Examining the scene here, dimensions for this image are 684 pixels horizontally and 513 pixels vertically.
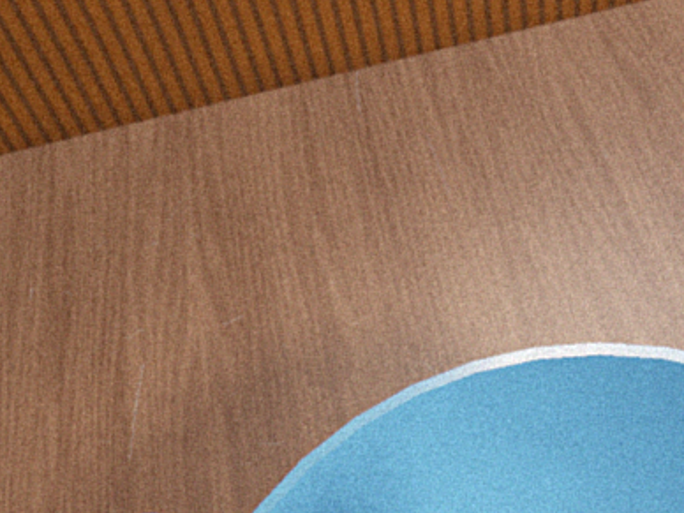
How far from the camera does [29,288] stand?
392 mm

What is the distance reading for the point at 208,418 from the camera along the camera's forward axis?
34.3cm

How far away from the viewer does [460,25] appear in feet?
2.341

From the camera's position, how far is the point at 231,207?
397 mm

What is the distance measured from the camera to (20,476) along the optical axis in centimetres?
34.3

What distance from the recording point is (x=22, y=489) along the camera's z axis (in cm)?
34.0

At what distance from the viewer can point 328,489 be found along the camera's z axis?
10.06 inches

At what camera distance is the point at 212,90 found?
727 mm
